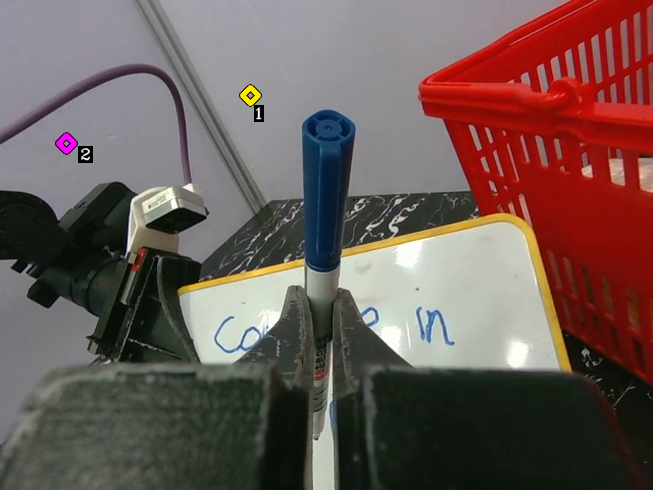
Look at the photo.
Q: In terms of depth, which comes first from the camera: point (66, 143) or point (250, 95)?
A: Point (66, 143), by the look of it.
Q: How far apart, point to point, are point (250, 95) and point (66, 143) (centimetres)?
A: ~32.2 cm
